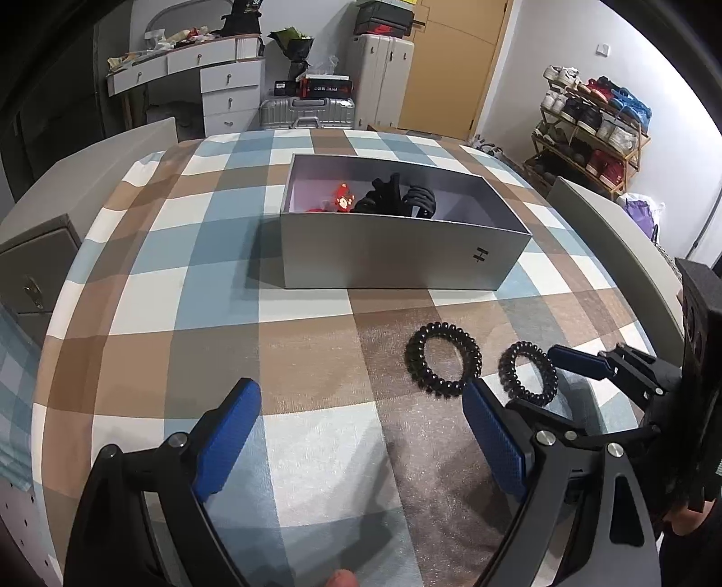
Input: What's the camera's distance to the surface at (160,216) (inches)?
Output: approx. 9.0 inches
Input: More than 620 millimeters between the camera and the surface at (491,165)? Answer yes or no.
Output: no
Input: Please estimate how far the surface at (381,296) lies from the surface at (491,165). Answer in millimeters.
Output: approx. 446 millimeters
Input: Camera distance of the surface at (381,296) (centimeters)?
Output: approx. 20.1 centimeters
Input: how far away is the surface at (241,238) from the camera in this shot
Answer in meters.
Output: approx. 0.220 meters
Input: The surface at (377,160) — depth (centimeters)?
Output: approx. 21.4 centimeters
